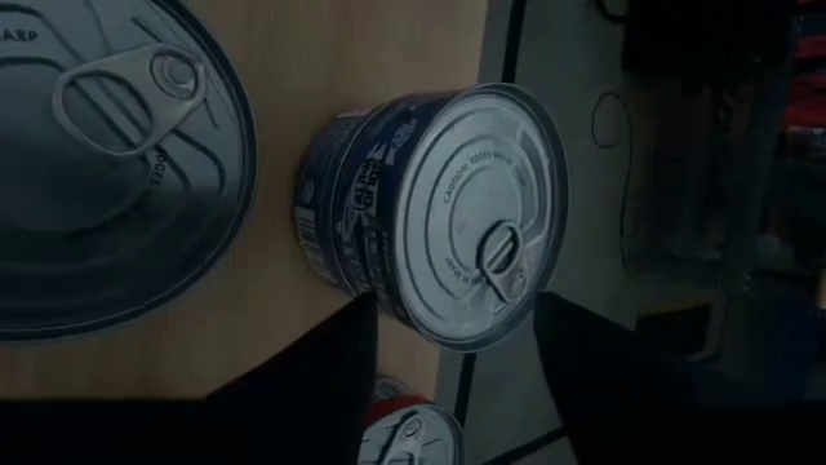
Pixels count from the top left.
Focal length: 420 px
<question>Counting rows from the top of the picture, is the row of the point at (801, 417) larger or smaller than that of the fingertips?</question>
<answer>Larger.</answer>
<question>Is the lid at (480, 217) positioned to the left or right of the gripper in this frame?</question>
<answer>Right.</answer>
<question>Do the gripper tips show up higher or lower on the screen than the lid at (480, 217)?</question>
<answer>Lower.</answer>
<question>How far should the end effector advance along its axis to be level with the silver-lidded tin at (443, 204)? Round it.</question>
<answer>Approximately 2 centimeters.</answer>
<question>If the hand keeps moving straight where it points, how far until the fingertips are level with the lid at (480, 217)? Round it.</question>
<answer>Approximately 3 centimeters.</answer>
